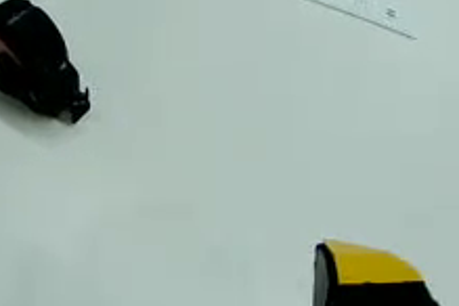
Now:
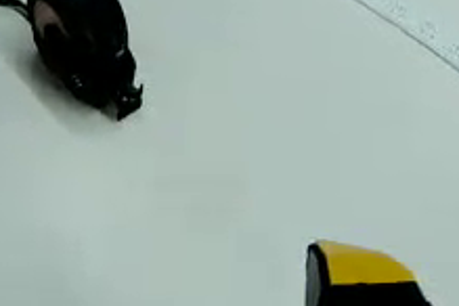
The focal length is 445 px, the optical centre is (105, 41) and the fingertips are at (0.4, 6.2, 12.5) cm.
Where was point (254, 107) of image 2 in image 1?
[189, 93]
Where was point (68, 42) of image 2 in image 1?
[18, 66]
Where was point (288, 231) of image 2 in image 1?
[249, 204]
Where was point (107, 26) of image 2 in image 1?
[49, 46]
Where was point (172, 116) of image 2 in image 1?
[121, 117]
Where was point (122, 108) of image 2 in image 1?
[75, 112]
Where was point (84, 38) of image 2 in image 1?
[32, 59]
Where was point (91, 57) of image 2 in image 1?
[40, 74]
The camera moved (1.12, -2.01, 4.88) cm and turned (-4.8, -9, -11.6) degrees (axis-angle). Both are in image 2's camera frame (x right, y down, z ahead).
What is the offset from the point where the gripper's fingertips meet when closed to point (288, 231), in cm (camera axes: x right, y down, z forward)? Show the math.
Match in image 1: (249, 204)
Lens distortion: too large to triangulate
Estimated depth ≈ 25.0 cm
Right of the camera ≈ 11.7 cm
Down from the camera ≈ 12.2 cm
From the fingertips = (right, down, depth) - fingertips = (11.7, 12.2, 25.0) - (0.4, 6.2, 12.5) = (11.3, 6.0, 12.5) cm
Would the fingertips close on that exact spot? no
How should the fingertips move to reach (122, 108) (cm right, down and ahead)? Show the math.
Match in image 1: (75, 112)
Lens distortion: small
With the camera's turn undone = (75, 112) rotated by (4.8, 9, 11.6) degrees = (135, 74)
Parallax in y = 74 - 108 = -34 px
Pixels from centre = 74 - 41 = 33 px
Depth = (focal length · move down - pixels from centre · move ahead) / parallax = (445 · (-2.01) - 33 · 4.88) / (-34) = (-894.45 - 161.04) / (-34) = -1055.49 / (-34) = 31.0 cm
Right of the camera = (x - centre x) · depth / focal length = (122 - 105) · 31.0 / 445 = 1.2 cm
Down from the camera = (y - centre y) · depth / focal length = (108 - 41) · 31.0 / 445 = 4.7 cm
From the fingertips = (right, down, depth) - fingertips = (1.2, 4.7, 31.0) - (0.4, 6.2, 12.5) = (0.8, -1.5, 18.5) cm
Would the fingertips close on that exact spot? no
